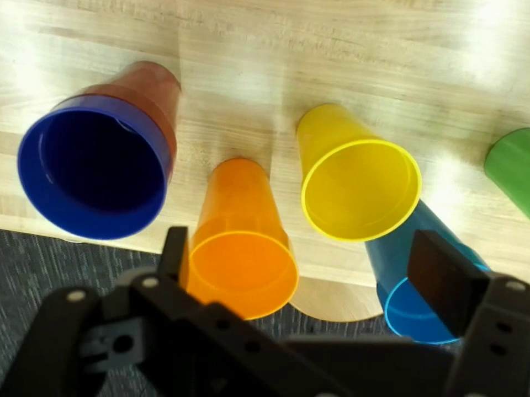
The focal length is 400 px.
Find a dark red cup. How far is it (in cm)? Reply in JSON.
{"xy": [148, 96], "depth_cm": 27.1}
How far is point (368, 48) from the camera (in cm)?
36.7
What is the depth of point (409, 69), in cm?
37.5
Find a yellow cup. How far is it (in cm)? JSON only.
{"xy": [355, 176], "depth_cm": 36.9}
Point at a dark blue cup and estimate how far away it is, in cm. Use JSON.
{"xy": [93, 171], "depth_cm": 31.0}
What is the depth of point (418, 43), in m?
0.363
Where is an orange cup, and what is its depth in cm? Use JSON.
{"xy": [244, 248], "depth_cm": 36.7}
